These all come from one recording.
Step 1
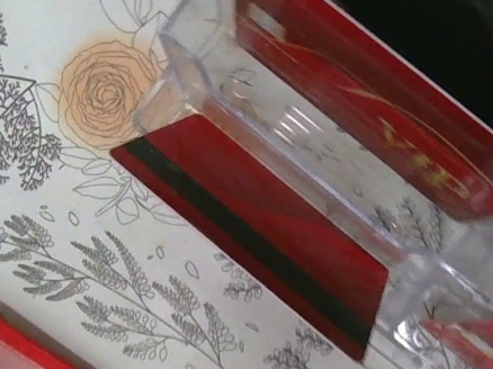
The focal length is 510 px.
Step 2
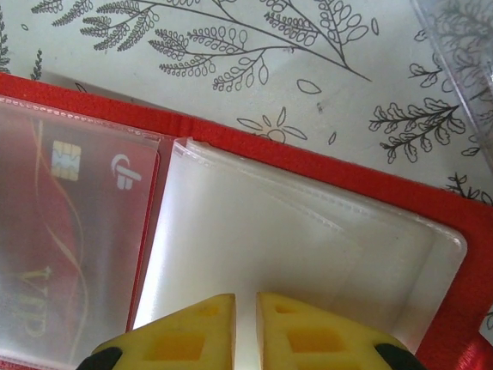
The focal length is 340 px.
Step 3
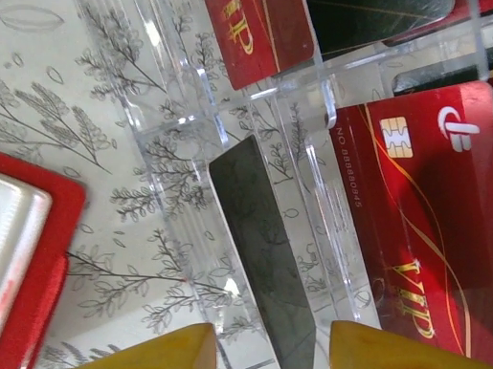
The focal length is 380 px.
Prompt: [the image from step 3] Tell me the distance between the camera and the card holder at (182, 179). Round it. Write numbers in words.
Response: Six inches

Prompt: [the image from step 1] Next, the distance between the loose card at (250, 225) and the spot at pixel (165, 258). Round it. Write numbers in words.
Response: Two inches

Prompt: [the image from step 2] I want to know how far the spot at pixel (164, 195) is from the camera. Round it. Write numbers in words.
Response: Four inches

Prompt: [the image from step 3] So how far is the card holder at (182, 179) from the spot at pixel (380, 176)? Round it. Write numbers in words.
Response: Three inches

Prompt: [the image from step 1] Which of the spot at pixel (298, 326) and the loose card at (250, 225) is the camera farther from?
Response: The spot at pixel (298, 326)

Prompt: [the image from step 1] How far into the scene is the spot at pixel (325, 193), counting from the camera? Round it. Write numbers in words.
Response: Seven inches

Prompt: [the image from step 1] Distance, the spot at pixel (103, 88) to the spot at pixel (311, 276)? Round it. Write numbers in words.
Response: Four inches

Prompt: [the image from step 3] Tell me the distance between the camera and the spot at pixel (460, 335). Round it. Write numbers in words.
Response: Four inches

